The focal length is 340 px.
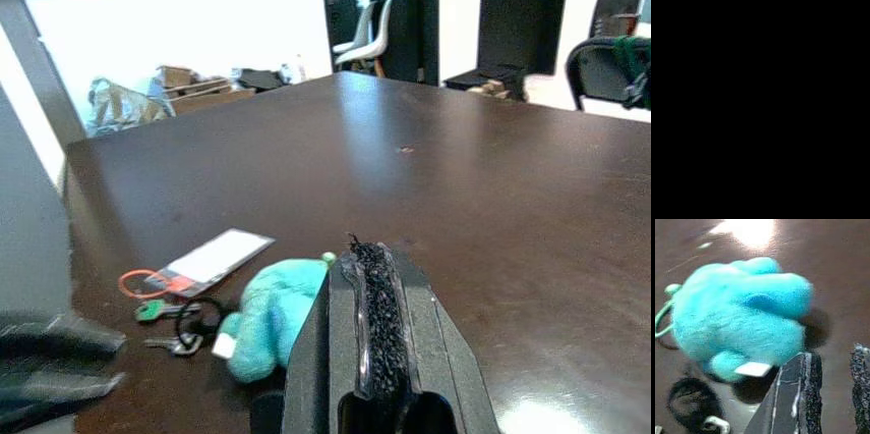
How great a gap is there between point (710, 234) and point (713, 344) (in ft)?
0.504

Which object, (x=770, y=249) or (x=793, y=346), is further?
(x=770, y=249)

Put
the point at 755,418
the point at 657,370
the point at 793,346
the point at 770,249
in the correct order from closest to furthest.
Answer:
the point at 755,418 → the point at 793,346 → the point at 657,370 → the point at 770,249

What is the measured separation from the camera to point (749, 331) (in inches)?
7.76

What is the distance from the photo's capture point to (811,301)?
24.3cm

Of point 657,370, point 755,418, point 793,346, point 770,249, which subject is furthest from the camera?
point 770,249

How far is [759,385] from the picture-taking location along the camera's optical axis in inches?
8.40

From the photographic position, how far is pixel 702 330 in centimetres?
20.8

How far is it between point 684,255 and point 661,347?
0.103 meters

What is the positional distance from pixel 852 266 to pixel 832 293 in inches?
1.18

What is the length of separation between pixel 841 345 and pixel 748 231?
0.503 ft

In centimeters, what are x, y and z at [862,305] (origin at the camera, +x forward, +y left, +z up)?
(23.0, -7.0, 1.4)

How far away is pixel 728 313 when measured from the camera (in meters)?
0.202

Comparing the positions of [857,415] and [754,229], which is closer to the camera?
[857,415]

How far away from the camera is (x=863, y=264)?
9.88 inches

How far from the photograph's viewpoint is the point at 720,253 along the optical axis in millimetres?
304

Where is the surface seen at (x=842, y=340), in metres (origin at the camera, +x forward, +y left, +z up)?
(0.218, -0.053, -0.009)

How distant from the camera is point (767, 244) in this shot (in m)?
0.295

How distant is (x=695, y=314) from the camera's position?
0.211 meters

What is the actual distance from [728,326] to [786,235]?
13.1 cm

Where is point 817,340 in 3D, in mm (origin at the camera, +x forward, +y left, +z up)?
(222, -37, -9)

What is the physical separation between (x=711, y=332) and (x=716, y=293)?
0.025 metres

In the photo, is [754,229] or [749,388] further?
[754,229]
